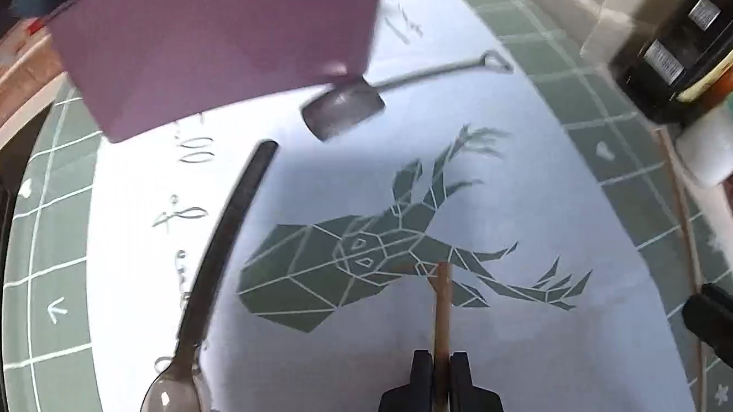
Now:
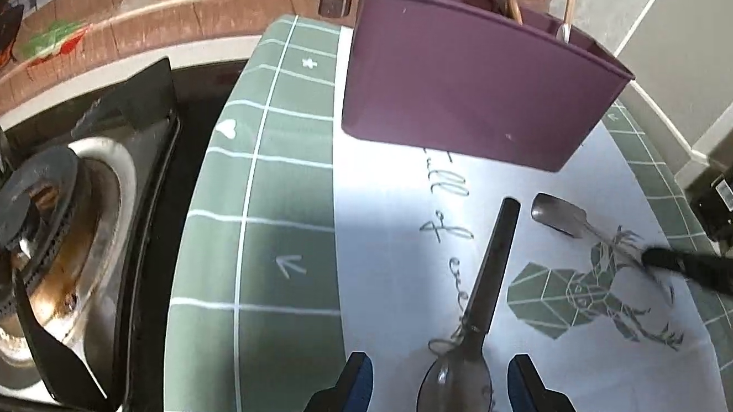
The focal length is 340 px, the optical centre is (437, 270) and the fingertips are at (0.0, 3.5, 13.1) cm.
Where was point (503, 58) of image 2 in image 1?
out of view
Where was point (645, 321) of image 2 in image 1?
[502, 269]
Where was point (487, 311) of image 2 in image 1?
[205, 314]
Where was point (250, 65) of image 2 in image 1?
[52, 107]
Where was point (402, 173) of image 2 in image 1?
[149, 162]
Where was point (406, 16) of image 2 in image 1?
[73, 22]
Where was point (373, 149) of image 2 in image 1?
[128, 147]
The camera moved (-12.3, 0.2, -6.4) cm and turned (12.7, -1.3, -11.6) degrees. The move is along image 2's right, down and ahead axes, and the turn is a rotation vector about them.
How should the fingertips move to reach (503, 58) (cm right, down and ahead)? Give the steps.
Same point in image 1: out of view, so can't triangulate
Depth ~ 16.7 cm
Right of the camera ~ 3.8 cm
Down from the camera ~ -12.3 cm
Offset = (right, down, depth) - fingertips = (3.8, -12.3, 16.7) - (0.0, 3.5, 13.1) = (3.8, -15.8, 3.6) cm
Between the fingers? no
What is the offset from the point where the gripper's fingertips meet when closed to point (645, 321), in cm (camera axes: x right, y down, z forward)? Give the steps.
Same point in image 1: (502, 269)
Lens distortion: too large to triangulate
Depth ~ 21.6 cm
Right of the camera ~ 15.3 cm
Down from the camera ~ 3.8 cm
Offset = (right, down, depth) - fingertips = (15.3, 3.8, 21.6) - (0.0, 3.5, 13.1) = (15.3, 0.3, 8.5) cm
Between the fingers? no
